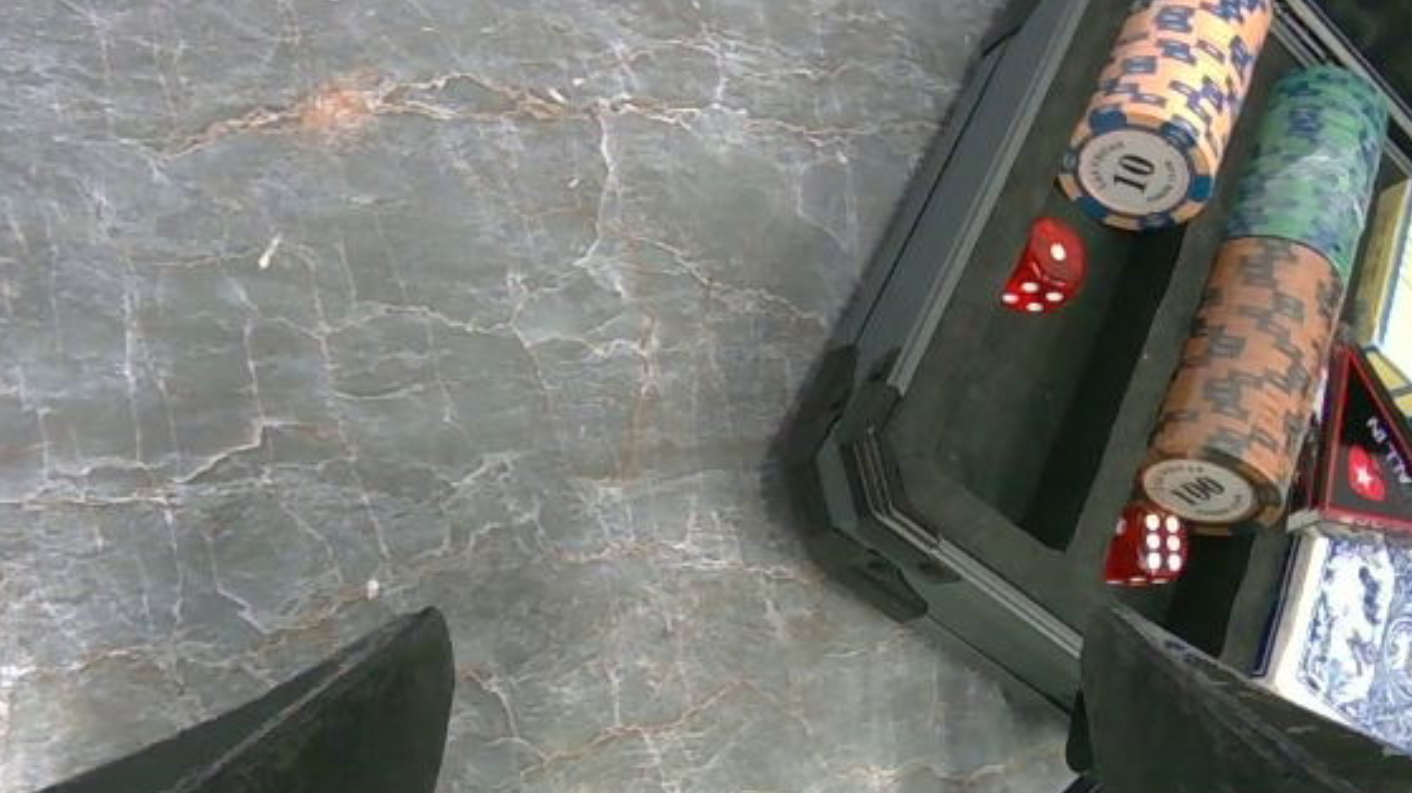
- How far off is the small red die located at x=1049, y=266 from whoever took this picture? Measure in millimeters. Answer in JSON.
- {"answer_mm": 263}
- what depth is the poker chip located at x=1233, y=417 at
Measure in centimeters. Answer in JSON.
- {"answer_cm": 25.7}
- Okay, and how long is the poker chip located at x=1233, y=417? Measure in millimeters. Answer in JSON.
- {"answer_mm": 78}
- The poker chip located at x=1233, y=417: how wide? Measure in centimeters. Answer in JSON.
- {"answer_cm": 3.4}
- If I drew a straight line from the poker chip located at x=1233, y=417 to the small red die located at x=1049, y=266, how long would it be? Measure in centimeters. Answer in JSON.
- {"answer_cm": 5.6}
